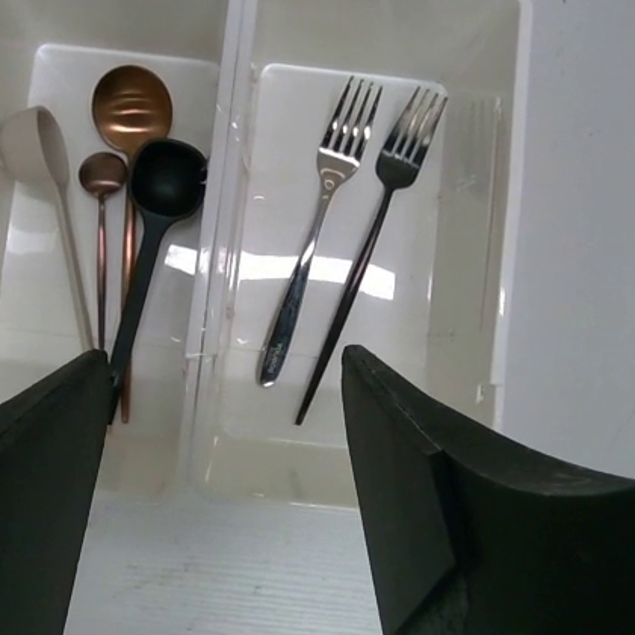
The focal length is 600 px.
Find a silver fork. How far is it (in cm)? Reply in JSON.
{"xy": [350, 129], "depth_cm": 37.2}
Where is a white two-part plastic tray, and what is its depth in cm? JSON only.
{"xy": [265, 64], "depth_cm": 37.8}
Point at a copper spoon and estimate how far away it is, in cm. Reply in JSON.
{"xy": [103, 173], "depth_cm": 36.3}
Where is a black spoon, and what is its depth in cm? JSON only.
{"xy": [168, 174], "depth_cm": 34.6}
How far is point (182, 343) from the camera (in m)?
0.364
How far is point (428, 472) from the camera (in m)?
0.077
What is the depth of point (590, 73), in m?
0.389
